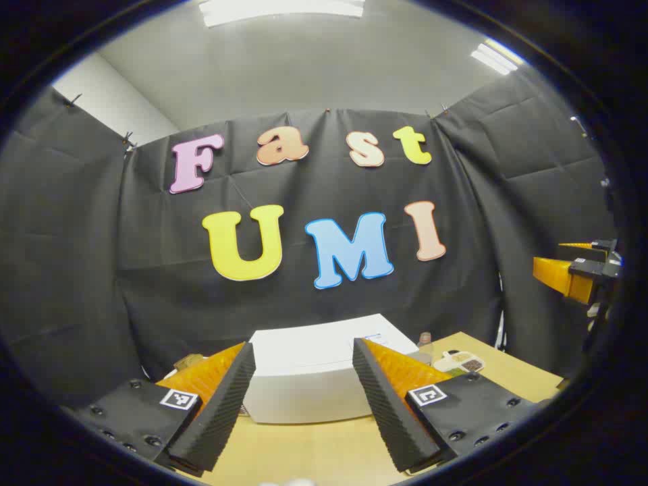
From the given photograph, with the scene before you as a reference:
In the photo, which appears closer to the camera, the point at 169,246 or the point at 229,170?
the point at 169,246

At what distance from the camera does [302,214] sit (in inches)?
37.60

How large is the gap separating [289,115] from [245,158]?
440mm

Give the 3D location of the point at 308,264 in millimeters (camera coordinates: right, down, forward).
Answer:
(-67, 107, 919)

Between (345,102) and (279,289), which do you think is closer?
(279,289)

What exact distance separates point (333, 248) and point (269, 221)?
31.0 cm

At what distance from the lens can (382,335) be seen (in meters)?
0.528

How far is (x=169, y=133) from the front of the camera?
1885mm

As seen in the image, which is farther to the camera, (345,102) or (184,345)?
(345,102)

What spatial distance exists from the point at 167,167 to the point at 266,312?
1000 mm

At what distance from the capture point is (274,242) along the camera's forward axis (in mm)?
905

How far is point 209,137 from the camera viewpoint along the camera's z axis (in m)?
0.955

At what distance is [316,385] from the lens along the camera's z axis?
0.397 m

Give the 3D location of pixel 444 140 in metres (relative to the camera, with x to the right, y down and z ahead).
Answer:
(0.828, -0.773, 1.125)

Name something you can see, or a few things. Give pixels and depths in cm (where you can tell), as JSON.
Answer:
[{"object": "white microwave oven", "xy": [307, 378], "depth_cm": 39.8}, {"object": "wooden table", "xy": [307, 452]}]

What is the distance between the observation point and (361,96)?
198.7 centimetres

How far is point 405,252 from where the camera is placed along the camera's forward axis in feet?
3.239

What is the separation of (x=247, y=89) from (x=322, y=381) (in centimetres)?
295.3
